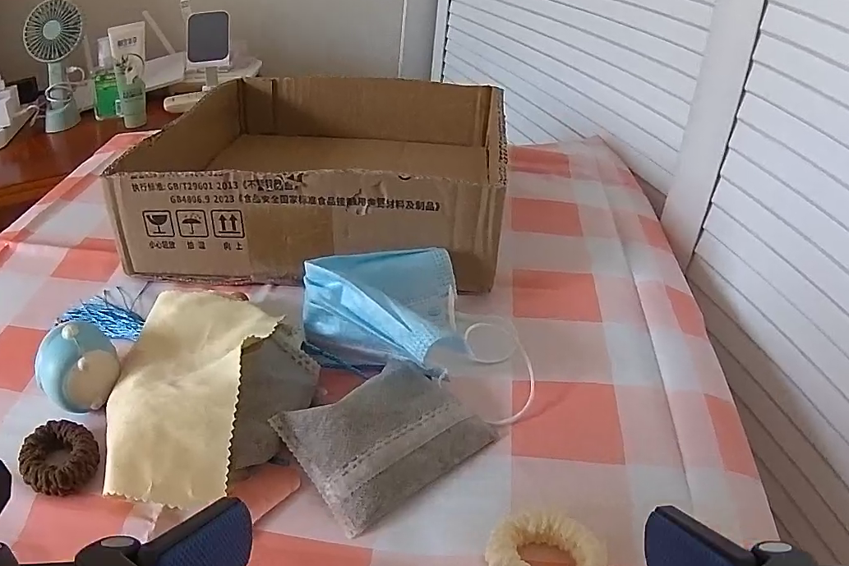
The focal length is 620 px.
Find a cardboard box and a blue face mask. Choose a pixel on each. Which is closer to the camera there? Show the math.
Cardboard box: pixel (281, 144), depth ≈ 52.1 cm
Blue face mask: pixel (377, 308), depth ≈ 27.7 cm
Comparison: 27.7 < 52.1
Answer: blue face mask
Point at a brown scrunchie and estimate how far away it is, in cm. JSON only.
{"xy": [62, 456], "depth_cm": 24.8}
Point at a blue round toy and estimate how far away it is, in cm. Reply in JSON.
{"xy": [76, 367], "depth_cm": 25.5}
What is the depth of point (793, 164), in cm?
36.4
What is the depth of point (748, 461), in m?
0.29
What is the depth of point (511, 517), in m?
0.24
